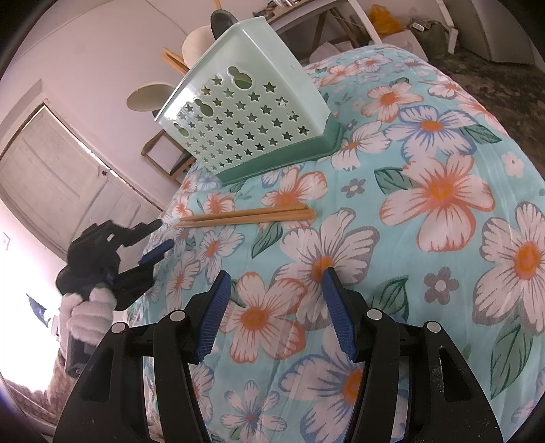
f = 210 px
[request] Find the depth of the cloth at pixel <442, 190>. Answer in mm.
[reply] Roughly 90 millimeters
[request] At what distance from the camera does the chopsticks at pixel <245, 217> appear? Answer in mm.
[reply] Roughly 188 millimeters
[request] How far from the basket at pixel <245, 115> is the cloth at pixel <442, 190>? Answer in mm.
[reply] Roughly 169 millimeters
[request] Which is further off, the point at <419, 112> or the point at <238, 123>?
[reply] The point at <238, 123>
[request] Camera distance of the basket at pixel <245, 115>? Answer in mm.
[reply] Roughly 173 millimeters
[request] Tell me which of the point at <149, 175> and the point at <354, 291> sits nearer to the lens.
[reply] The point at <354, 291>
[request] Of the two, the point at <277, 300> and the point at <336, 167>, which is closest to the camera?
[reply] The point at <277, 300>
